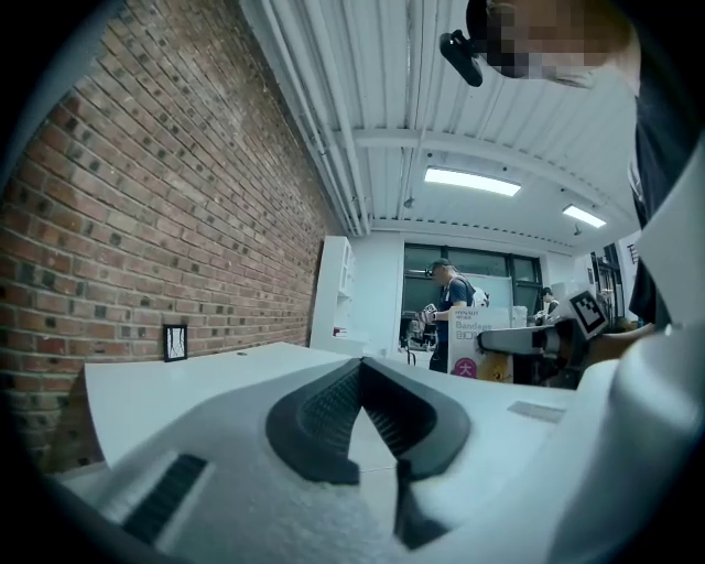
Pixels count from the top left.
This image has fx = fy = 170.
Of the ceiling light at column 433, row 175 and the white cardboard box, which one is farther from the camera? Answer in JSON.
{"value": "ceiling light"}
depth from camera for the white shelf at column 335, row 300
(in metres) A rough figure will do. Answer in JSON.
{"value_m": 1.80}
